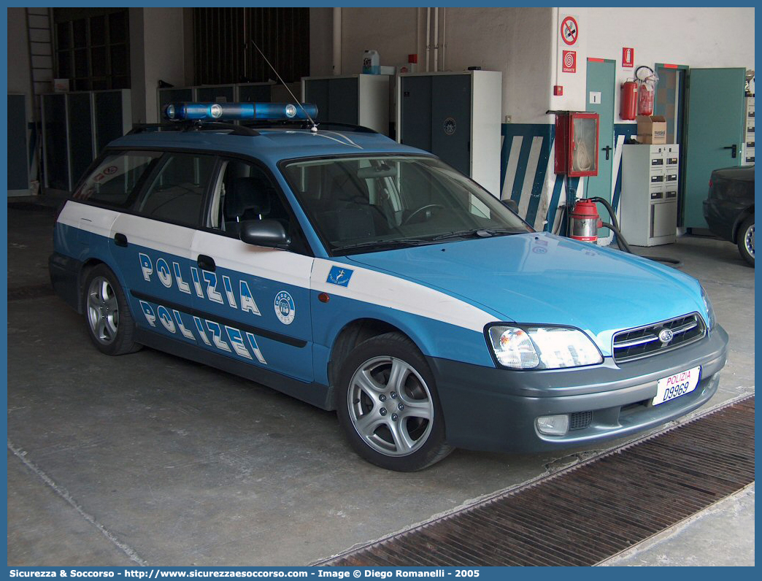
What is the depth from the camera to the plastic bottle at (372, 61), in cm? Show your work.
Edge pixels: (371, 49), (371, 74)
Actual size across the view ~ 31.2 cm
Size in pixels = 74 - 49 = 25 px
Focal length ~ 880 px
Distance = focal length * actual size / size in pixels = 880 * 31.2 / 25 = 1098.2 cm
